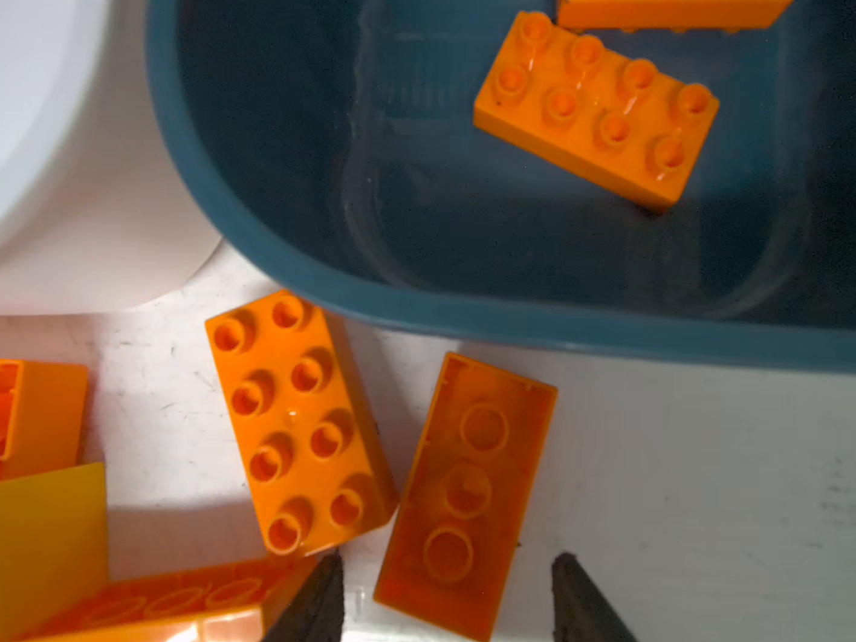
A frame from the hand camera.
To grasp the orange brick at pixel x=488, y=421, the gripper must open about 3.1 centimeters.
